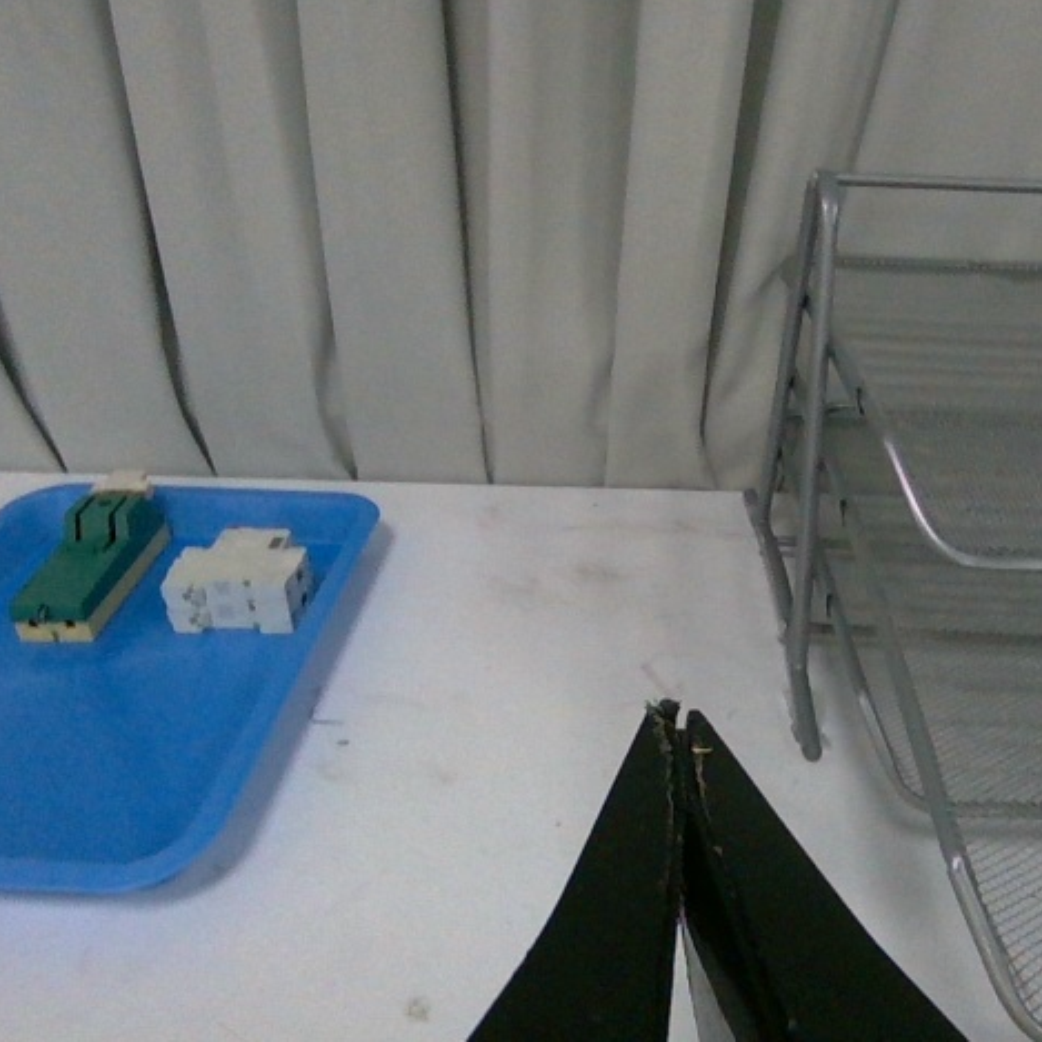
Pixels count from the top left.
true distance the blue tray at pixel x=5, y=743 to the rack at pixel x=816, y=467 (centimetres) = 44.6
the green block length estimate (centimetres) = 12.2
